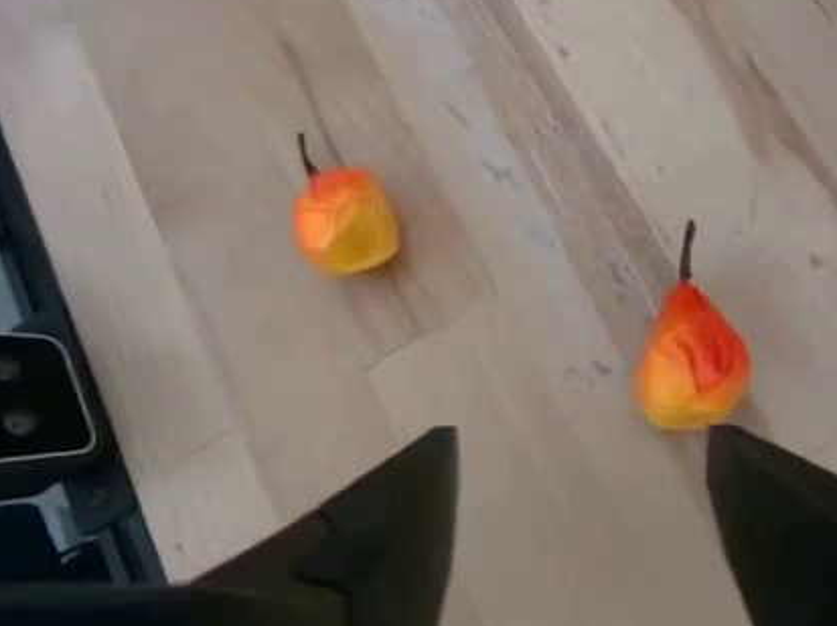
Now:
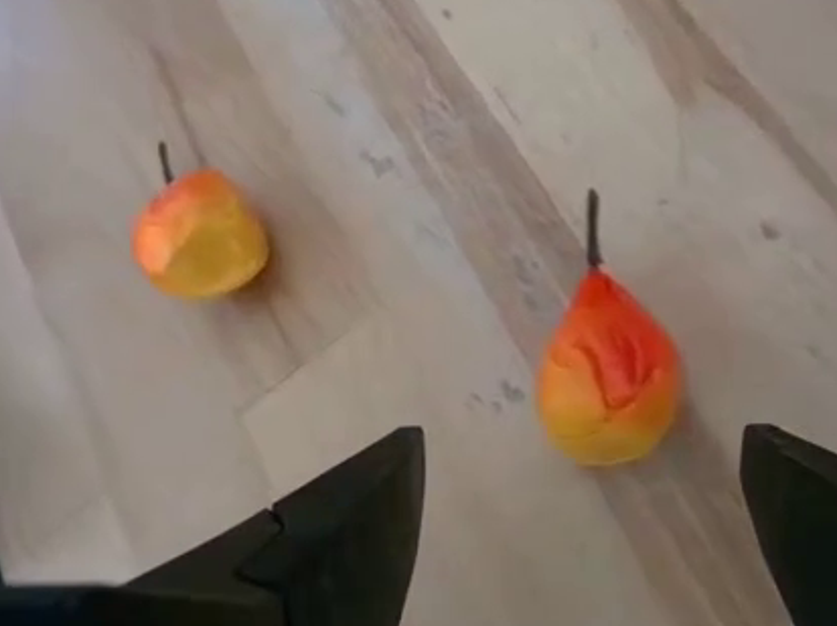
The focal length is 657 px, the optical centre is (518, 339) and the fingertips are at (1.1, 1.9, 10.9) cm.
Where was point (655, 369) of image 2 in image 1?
[734, 364]
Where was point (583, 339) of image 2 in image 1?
[680, 336]
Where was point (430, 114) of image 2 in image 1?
[545, 136]
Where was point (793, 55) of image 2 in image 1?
out of view
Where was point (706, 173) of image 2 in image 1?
[771, 212]
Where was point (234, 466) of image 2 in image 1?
[357, 416]
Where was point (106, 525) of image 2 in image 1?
[236, 456]
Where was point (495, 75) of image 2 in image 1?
[603, 111]
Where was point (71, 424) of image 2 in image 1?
[203, 369]
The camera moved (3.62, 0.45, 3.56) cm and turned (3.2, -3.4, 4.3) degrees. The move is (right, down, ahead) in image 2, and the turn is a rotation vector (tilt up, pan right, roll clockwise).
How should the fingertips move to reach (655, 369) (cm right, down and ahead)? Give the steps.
Same point in image 1: (734, 364)
Lens distortion: small
Without the rotation = (734, 364) rotated by (-3.2, 3.4, -4.3) degrees = (782, 384)
Parallax in x = 782 - 655 = 127 px
Pixels from centre = 782 - 518 = 264 px
Depth = (focal length · move right - pixels from centre · move ahead) / parallax = (657 · 3.62 - 264 · 3.56) / 127 = (2378.34 - 939.84) / 127 = 1438.5 / 127 = 11.3 cm
Right of the camera = (x - centre x) · depth / focal length = (655 - 518) · 11.3 / 657 = 2.4 cm
Down from the camera = (y - centre y) · depth / focal length = (369 - 339) · 11.3 / 657 = 0.5 cm
Offset = (right, down, depth) - fingertips = (2.4, 0.5, 11.3) - (1.1, 1.9, 10.9) = (1.3, -1.4, 0.4) cm
Between the fingers? maybe
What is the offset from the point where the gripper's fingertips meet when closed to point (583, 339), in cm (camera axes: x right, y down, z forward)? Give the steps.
Same point in image 1: (680, 336)
Lens distortion: small
Without the rotation = (680, 336) rotated by (-3.2, 3.4, -4.3) degrees = (723, 359)
Parallax in x = 723 - 583 = 140 px
Pixels from centre = 723 - 518 = 205 px
Depth = (focal length · move right - pixels from centre · move ahead) / parallax = (657 · 3.62 - 205 · 3.56) / 140 = (2378.34 - 729.8) / 140 = 1648.54 / 140 = 11.8 cm
Right of the camera = (x - centre x) · depth / focal length = (583 - 518) · 11.8 / 657 = 1.2 cm
Down from the camera = (y - centre y) · depth / focal length = (339 - 339) · 11.8 / 657 = 0.0 cm
Offset = (right, down, depth) - fingertips = (1.2, 0.0, 11.8) - (1.1, 1.9, 10.9) = (0.1, -1.9, 0.9) cm
Between the fingers? maybe
